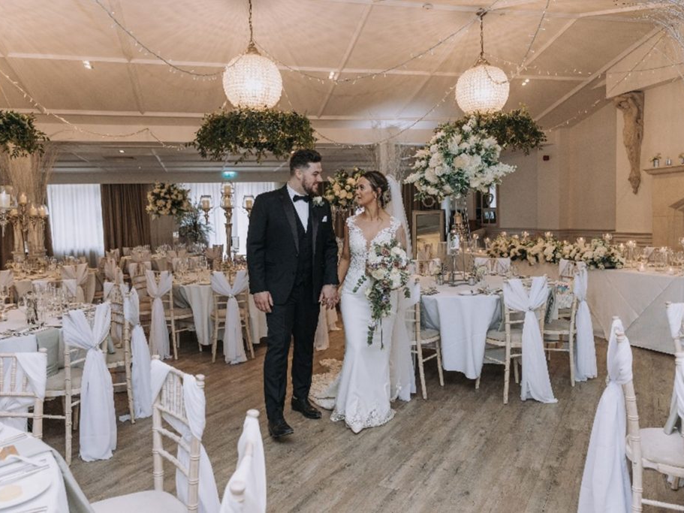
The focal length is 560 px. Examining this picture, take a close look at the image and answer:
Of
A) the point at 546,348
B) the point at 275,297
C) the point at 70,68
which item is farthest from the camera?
the point at 70,68

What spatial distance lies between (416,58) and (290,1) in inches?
89.6

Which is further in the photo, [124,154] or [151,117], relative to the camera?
[124,154]

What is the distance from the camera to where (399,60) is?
26.7 feet

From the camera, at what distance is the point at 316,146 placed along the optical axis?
428 inches

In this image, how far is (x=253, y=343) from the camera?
695cm

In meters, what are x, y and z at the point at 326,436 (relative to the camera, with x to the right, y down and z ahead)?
(-0.11, 1.28, 3.98)

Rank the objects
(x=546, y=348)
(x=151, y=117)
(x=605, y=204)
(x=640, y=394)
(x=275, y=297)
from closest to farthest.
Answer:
(x=275, y=297), (x=640, y=394), (x=546, y=348), (x=151, y=117), (x=605, y=204)

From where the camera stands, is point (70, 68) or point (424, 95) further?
point (424, 95)

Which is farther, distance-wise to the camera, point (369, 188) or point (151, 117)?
point (151, 117)

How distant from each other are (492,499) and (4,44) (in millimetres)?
7260

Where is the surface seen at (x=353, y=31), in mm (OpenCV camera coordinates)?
(145, -2898, 7211)

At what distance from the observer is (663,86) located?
9074 millimetres

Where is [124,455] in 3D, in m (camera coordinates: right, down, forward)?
(-1.48, 1.35, 3.80)

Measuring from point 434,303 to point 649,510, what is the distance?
2372mm

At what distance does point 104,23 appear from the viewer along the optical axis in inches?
257

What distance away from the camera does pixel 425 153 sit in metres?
4.99

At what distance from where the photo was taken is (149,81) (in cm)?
803

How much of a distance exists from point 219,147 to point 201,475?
4.05m

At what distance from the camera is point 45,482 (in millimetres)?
1585

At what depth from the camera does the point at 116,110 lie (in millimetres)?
8857

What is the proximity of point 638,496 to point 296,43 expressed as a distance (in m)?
6.58

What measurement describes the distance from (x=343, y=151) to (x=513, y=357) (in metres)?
8.28
